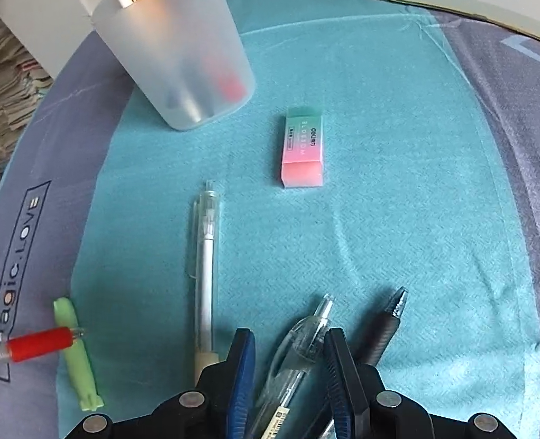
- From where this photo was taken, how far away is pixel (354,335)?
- approx. 0.123m
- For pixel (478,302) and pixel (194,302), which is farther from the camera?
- pixel (194,302)
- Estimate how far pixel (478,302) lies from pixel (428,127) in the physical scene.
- approx. 0.096m
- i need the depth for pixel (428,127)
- approx. 0.159m
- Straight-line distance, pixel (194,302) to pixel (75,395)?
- approx. 0.095m
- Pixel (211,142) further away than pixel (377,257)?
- yes
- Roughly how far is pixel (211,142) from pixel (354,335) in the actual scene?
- approx. 0.135m
